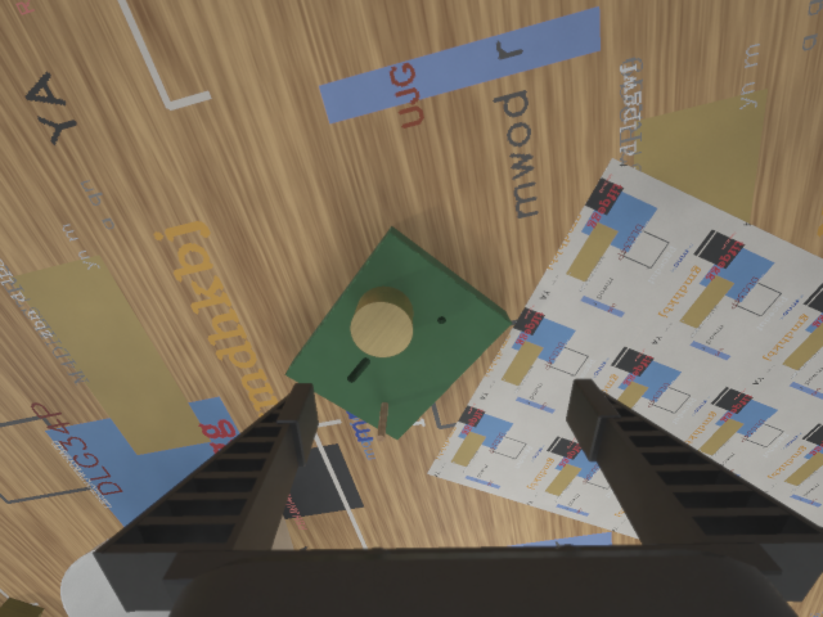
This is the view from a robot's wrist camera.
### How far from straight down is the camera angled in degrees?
24 degrees.

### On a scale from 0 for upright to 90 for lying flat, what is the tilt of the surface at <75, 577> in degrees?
21 degrees.

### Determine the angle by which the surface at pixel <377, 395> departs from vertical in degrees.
90 degrees.

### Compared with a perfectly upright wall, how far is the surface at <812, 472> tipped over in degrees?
90 degrees.

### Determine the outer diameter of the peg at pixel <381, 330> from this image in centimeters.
2.8 cm.

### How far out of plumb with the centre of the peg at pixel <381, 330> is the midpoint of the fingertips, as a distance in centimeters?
2.6 cm.

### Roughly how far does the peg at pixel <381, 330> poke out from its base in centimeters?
1.9 cm.

